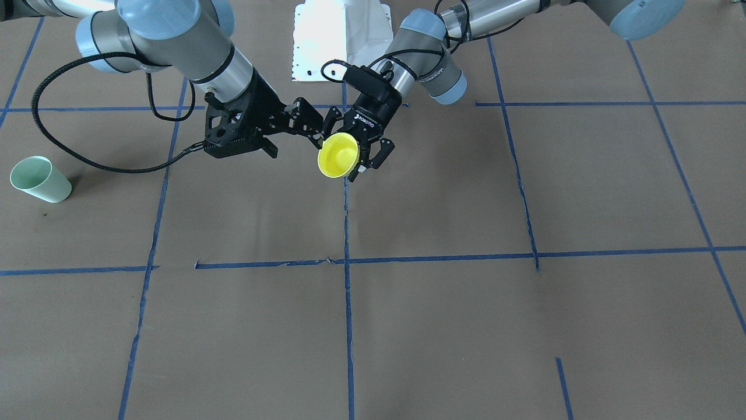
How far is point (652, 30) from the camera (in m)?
0.77
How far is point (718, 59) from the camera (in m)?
1.13
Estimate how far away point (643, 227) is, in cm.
89.5
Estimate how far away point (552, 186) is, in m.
0.93
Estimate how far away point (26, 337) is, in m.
0.75
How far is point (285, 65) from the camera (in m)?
1.04
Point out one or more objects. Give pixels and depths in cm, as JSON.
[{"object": "green plastic cup", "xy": [35, 175], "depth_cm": 83.2}]
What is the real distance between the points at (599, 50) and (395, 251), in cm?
83.4
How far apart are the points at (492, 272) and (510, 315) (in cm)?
9.3
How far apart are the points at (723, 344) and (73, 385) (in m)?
1.24
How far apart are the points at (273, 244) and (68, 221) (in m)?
0.43
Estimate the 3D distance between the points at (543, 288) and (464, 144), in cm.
37.2
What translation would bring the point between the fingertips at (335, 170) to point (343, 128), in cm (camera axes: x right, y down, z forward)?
1.7, -7.6, -1.6
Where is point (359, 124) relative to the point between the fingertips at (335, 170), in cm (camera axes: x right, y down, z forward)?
4.6, -8.3, -1.7
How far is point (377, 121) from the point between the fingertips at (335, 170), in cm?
12.0
